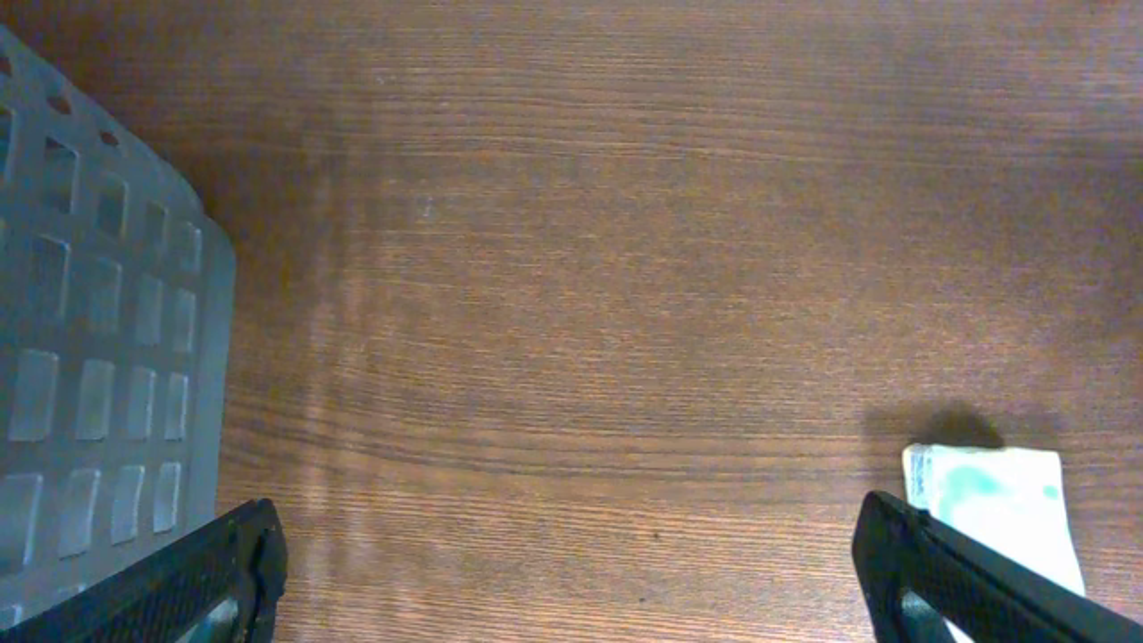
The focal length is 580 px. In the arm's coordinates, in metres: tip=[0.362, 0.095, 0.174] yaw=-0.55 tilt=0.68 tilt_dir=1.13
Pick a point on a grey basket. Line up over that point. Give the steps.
Grey basket: at (116, 258)
Where the gripper would land: (605, 479)
Gap right in the image ≈ -0.180 m
Gap up in the image ≈ 0.082 m
Image right, in the arm's axes = (cos(yaw), sin(yaw)) = (cos(-0.55), sin(-0.55)) = (0.853, -0.523)
Image up, in the arm's axes = (-sin(yaw), cos(yaw)) = (0.523, 0.853)
Move = gap right · image right + gap up · image up = -0.180 · (0.853, -0.523) + 0.082 · (0.523, 0.853) = (-0.111, 0.164) m
Target = tip + move = (0.362, 0.095) + (-0.111, 0.164) = (0.251, 0.259) m
Length of the move = √((-0.111)² + 0.164²) = 0.198 m
Lined up already (within 0.02 m)? 0.198 ≥ 0.02, so no
